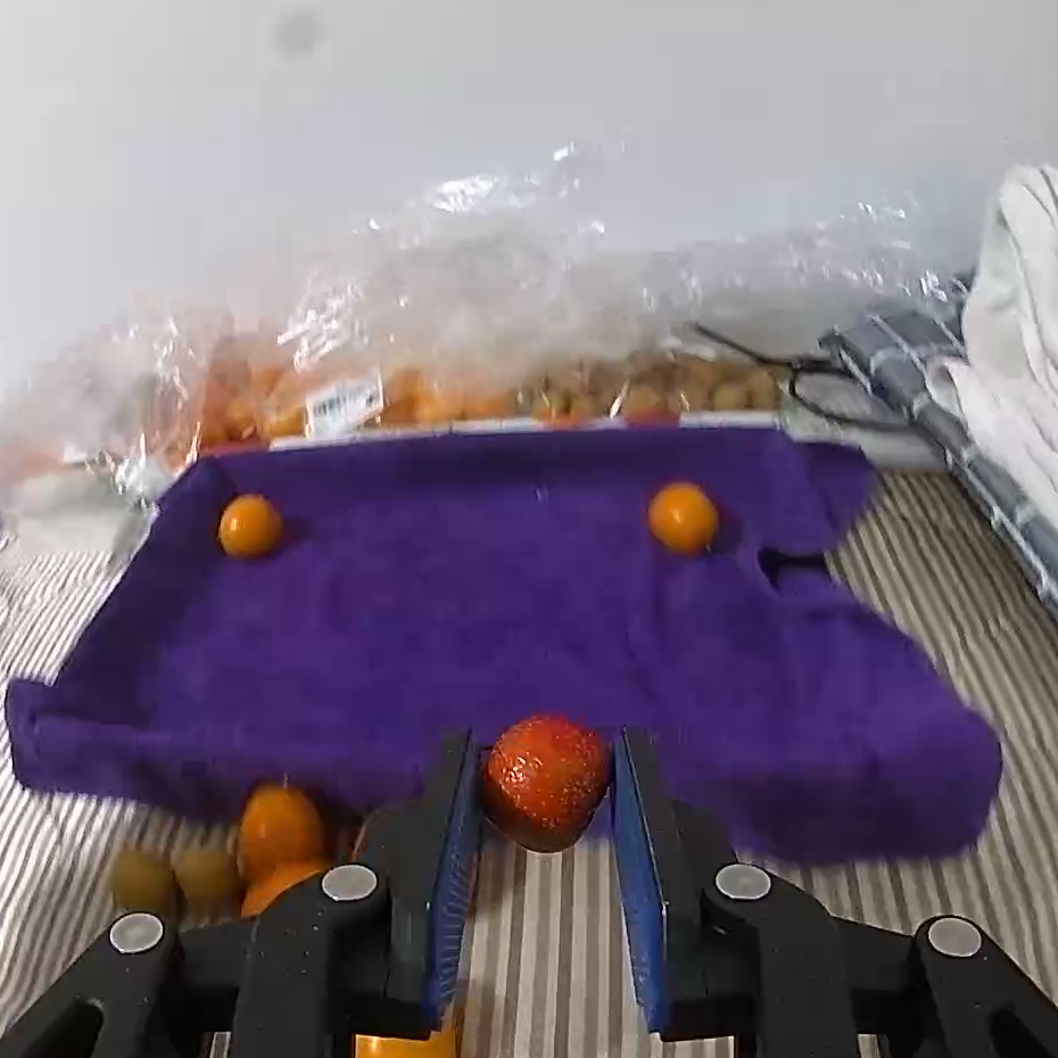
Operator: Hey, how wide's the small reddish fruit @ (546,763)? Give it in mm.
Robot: 19mm
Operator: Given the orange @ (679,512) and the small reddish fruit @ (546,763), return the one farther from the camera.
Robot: the orange
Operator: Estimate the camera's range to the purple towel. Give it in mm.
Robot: 326mm
